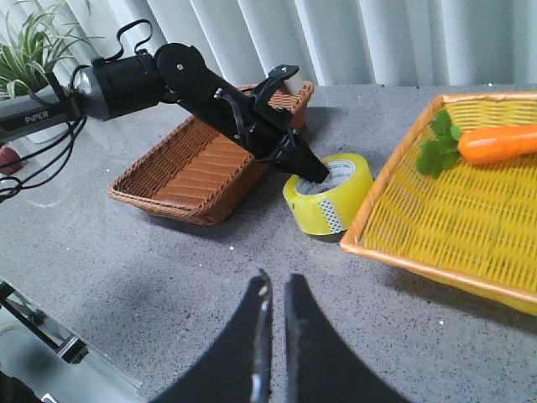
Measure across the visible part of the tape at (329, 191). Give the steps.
Actual span ≈ 10.6 cm
Opposite edges: (293, 214), (372, 175)
Apparent span = √((372 − 293)² + (214 − 175)²) = 88 px
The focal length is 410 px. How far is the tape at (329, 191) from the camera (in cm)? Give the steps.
Distance from the camera = focal length × actual span ÷ apparent span = 410 × 10.6 ÷ 88 = 49.4 cm
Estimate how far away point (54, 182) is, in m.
0.952
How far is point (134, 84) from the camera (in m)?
0.425
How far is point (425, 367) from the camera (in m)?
0.356
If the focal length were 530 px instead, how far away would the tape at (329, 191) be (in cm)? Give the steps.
Distance from the camera = focal length × actual span ÷ apparent span = 530 × 10.6 ÷ 88 = 63.8 cm
